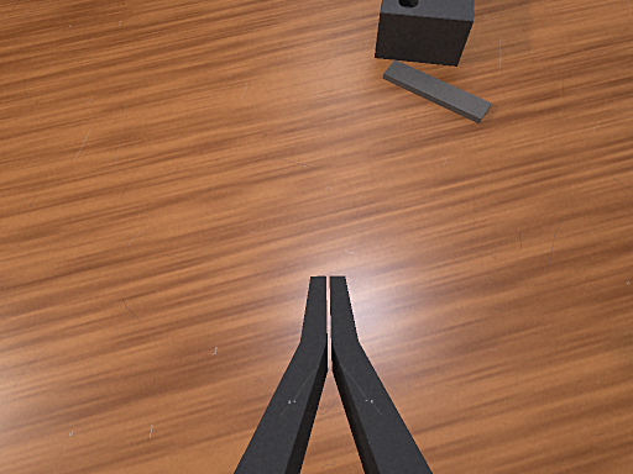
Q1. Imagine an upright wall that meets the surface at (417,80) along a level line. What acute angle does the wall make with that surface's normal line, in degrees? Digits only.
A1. 1

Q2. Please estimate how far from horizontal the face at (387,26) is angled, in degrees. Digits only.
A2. 90

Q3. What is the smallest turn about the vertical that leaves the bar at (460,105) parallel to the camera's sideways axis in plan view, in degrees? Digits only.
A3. 35

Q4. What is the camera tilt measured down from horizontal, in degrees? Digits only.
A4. 66

